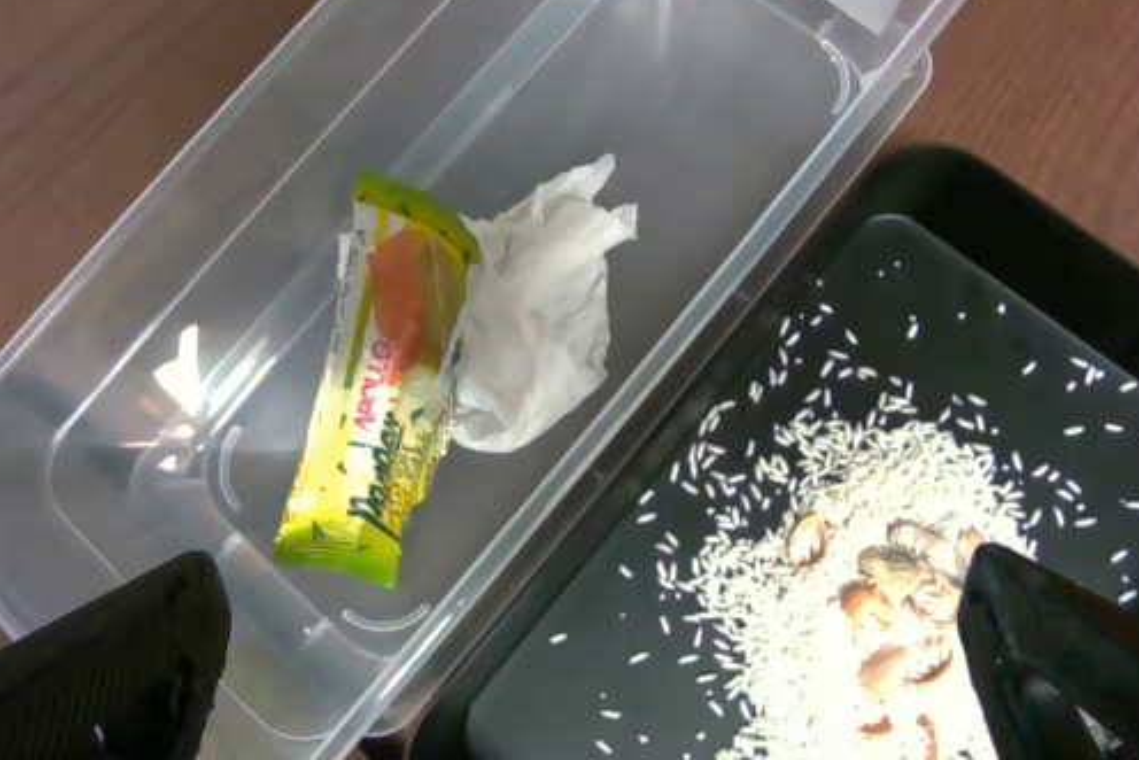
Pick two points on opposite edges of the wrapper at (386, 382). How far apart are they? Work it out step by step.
Real size ≈ 12.5 cm
Opposite edges: (343, 573), (428, 199)
Size in the image = √((428 − 343)² + (573 − 199)²) = 384 px
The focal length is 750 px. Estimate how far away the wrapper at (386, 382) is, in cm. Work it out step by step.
Depth = focal length × real size ÷ size in the image = 750 × 12.5 ÷ 384 = 24.4 cm
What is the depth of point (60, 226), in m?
0.311
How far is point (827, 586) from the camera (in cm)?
25.4
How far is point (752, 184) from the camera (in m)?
0.287
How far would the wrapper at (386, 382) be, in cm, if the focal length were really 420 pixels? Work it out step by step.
Depth = focal length × real size ÷ size in the image = 420 × 12.5 ÷ 384 = 13.7 cm
